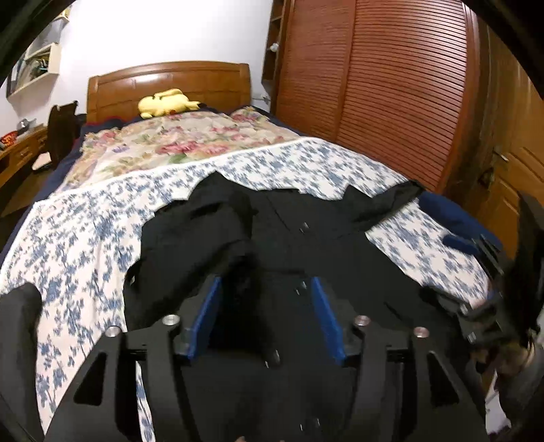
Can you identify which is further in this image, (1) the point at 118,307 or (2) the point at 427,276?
(2) the point at 427,276

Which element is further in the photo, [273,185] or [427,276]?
[273,185]

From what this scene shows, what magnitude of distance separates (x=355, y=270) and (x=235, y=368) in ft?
0.811

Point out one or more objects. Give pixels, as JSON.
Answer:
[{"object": "black cloth", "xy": [238, 279]}]

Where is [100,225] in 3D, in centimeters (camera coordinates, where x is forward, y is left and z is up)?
(34.7, 35.7, 0.7)

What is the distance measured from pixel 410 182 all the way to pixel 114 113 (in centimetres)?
180.5

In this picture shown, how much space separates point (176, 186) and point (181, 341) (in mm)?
517

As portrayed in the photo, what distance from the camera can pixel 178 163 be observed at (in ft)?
2.098

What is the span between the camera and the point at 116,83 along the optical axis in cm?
95.0

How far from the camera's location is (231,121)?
1199 mm

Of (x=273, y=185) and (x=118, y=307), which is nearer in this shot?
(x=118, y=307)

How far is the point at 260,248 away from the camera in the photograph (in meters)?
0.354

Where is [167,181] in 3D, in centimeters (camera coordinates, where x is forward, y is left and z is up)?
(53.2, 27.7, 13.4)

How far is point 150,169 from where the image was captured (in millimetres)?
583

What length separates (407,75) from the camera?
54.3cm

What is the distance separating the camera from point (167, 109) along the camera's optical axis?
1146mm

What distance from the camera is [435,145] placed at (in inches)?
22.35

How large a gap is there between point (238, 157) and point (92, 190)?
499 mm
